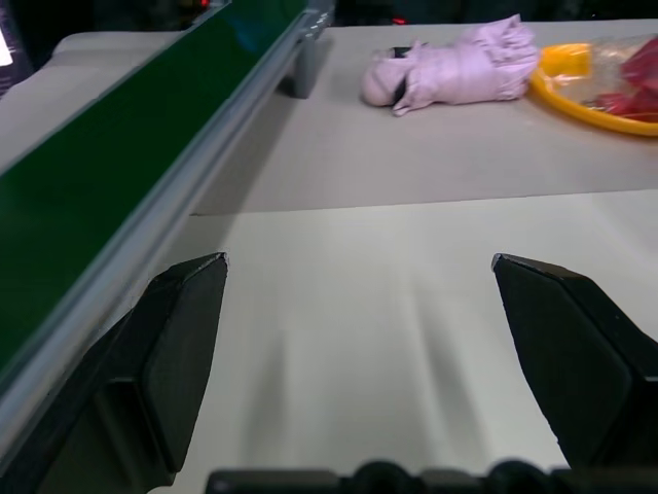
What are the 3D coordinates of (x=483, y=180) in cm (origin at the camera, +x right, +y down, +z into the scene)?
(11.9, -5.2, 31.1)

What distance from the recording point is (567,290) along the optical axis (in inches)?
2.97

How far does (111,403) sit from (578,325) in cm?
7.7

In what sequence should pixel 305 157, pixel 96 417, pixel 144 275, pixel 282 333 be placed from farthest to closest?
pixel 305 157 > pixel 282 333 > pixel 144 275 > pixel 96 417

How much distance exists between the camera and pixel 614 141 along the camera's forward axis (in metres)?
0.352

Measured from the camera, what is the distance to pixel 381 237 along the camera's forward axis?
26.4cm

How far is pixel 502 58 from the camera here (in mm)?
365

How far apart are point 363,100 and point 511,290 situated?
34.5 centimetres

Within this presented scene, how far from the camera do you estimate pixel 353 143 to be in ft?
1.140

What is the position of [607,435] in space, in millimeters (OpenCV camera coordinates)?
(45, 30, 65)

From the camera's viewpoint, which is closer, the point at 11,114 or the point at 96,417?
the point at 96,417

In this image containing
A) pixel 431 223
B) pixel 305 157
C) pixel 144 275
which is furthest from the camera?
pixel 305 157

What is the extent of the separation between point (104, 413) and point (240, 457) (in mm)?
127

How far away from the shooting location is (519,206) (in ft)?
0.941

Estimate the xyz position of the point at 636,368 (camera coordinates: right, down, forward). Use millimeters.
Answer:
(47, 18, 61)

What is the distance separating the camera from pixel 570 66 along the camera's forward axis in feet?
1.414

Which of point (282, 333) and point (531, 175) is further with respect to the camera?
point (531, 175)

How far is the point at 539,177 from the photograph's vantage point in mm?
314

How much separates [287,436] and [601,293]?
142 mm

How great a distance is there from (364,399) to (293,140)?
234 mm

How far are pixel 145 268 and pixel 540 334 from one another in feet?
0.461

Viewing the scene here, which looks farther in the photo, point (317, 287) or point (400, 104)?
point (400, 104)

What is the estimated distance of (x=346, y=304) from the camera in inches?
8.87
